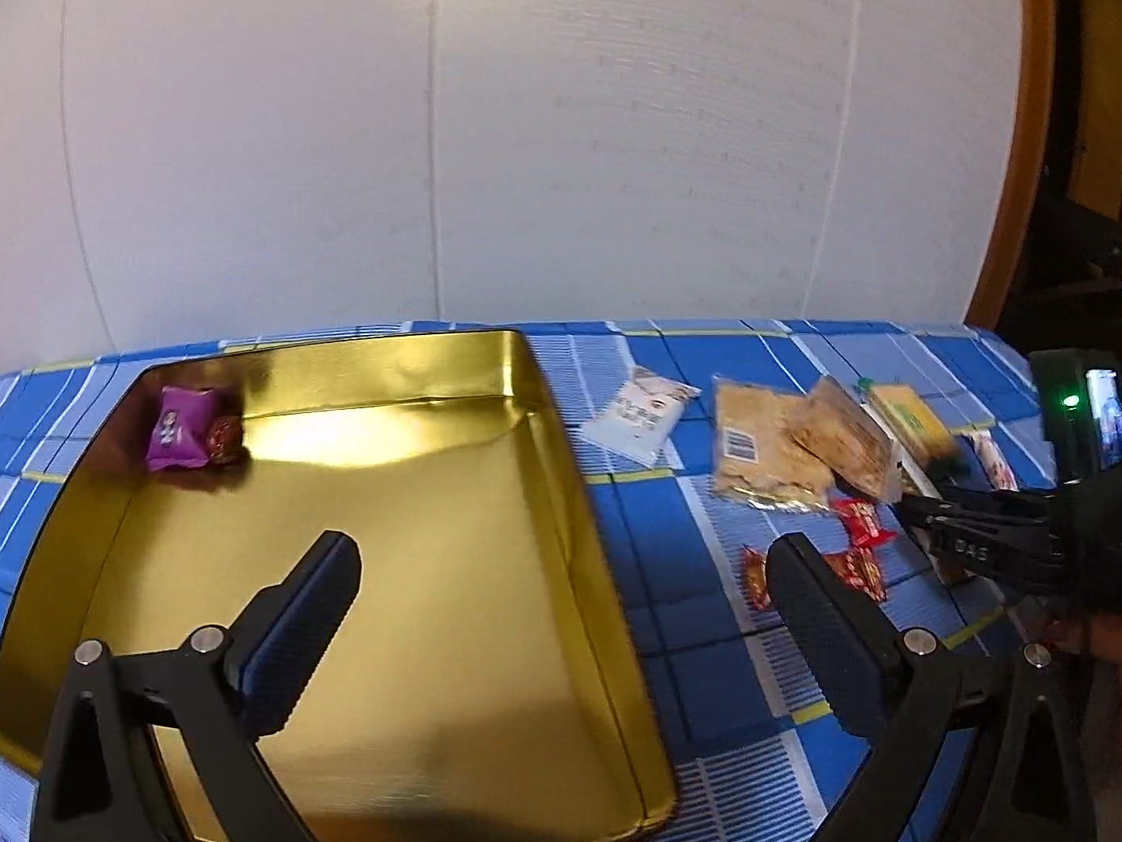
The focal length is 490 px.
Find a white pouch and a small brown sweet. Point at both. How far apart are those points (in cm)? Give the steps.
White pouch: at (637, 416), depth ≈ 30.0 cm
Small brown sweet: at (225, 440), depth ≈ 24.6 cm
Offset in the image plane ≈ 25.3 cm
Depth offset = 30.0 - 24.6 = 5.4 cm
Total distance = √(offset in the image plane² + depth offset²) = √(25.3² + 5.4²) = 25.9 cm
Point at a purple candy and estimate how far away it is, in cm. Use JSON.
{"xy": [179, 440], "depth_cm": 22.9}
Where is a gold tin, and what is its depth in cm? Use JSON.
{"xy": [438, 360], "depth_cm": 30.3}
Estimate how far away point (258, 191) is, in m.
0.333
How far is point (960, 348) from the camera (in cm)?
43.6
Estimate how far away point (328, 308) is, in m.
0.409
